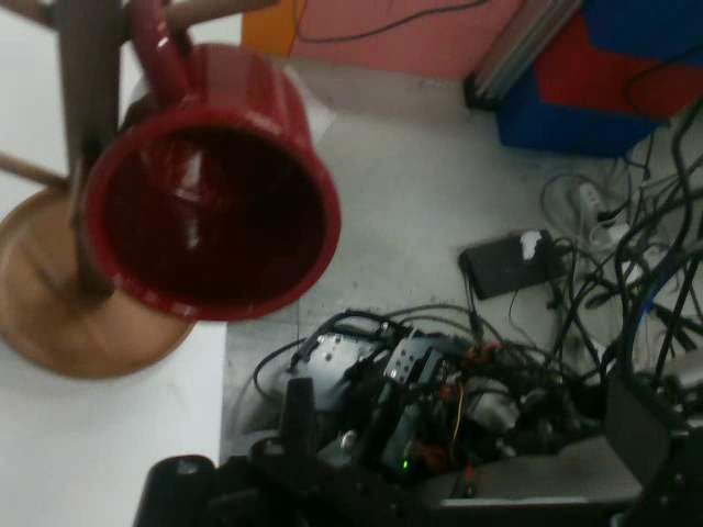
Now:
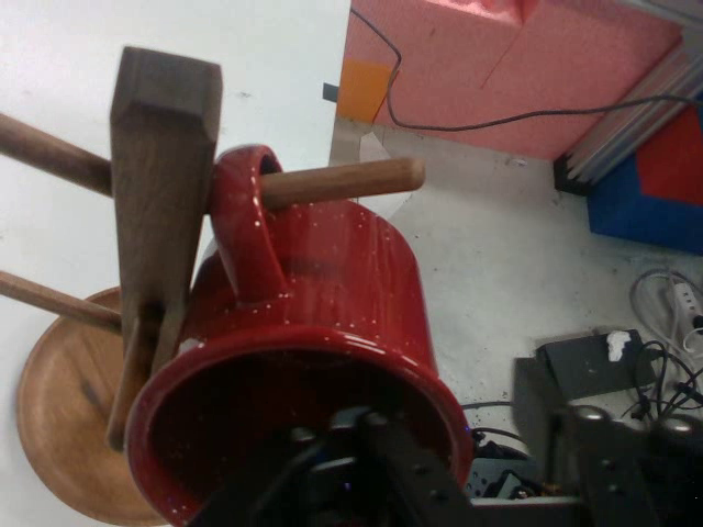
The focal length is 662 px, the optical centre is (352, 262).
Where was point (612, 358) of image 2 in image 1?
[526, 256]
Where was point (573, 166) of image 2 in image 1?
[481, 83]
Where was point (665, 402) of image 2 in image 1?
[576, 291]
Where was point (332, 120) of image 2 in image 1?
[238, 32]
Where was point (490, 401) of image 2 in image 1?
[419, 305]
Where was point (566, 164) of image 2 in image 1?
[474, 82]
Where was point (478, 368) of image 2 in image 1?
[407, 277]
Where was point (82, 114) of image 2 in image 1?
[3, 39]
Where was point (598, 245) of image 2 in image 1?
[508, 156]
